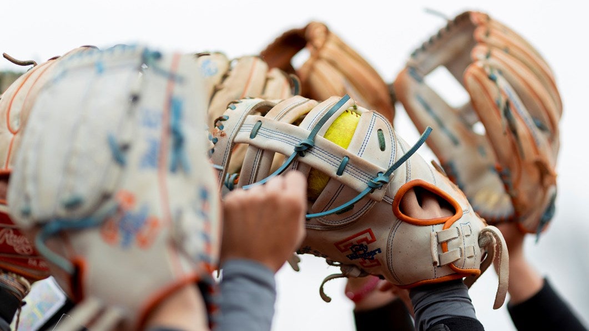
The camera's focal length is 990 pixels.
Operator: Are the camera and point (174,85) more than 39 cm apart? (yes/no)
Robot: yes
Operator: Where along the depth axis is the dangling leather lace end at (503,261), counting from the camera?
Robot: The dangling leather lace end at (503,261) sits about 93.2 cm away.
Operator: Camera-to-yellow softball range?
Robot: The camera is 90.7 cm from the yellow softball.
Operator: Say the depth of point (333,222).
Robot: Its depth is about 92.0 cm.
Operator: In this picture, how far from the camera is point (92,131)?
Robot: Somewhere near 65.1 cm.
